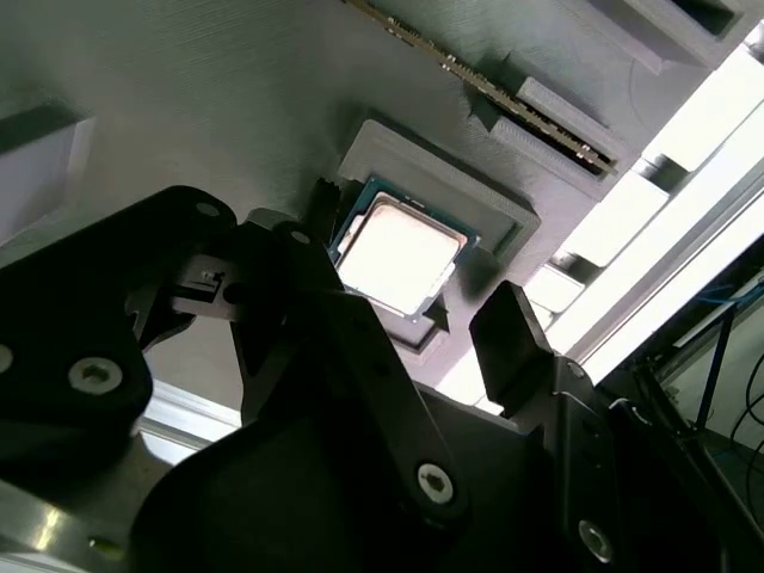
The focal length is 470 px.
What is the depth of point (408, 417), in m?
0.075
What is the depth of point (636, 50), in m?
0.122
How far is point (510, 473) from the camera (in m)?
0.084
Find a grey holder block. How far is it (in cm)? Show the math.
Pixel: (505, 221)
Opposite edges: (353, 143), (526, 240)
Apparent size = sqrt((526 - 353)^2 + (240 - 143)^2) = 198 px
True size ≈ 5.8 cm
Depth = focal length * true size / apparent size = 470 * 5.8 / 198 = 13.8 cm
